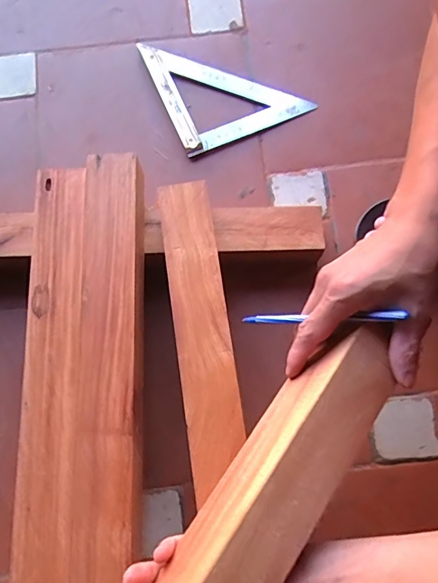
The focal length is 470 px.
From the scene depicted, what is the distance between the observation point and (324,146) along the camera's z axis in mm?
633

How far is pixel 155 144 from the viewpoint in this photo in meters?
0.622

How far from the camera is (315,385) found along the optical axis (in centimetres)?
35.8

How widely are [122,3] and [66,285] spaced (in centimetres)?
47.7

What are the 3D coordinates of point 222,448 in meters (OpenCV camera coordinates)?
(0.003, 0.146, 0.434)

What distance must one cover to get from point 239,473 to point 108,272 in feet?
0.785

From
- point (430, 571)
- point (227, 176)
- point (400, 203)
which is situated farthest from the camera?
point (227, 176)

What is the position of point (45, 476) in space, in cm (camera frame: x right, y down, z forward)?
(-16.2, 17.4, 43.7)

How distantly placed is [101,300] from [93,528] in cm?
21.3

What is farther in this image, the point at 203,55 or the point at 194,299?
the point at 203,55

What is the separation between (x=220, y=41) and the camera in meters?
0.670

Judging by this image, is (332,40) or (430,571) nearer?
(430,571)

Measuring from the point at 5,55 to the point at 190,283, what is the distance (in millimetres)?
471

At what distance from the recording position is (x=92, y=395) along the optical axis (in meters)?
0.454

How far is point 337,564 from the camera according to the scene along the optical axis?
13.29 inches

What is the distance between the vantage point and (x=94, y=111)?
63.3 cm

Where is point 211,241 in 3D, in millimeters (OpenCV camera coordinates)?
(-8, -52, 487)

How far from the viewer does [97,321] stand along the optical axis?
0.469 metres

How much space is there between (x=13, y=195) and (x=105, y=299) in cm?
24.9

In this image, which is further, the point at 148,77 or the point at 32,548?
the point at 148,77

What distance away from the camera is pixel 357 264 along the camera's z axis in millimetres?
364

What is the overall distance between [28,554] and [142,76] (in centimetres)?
58.8

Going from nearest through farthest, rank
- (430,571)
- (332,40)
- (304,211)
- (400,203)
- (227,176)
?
(430,571)
(400,203)
(304,211)
(227,176)
(332,40)
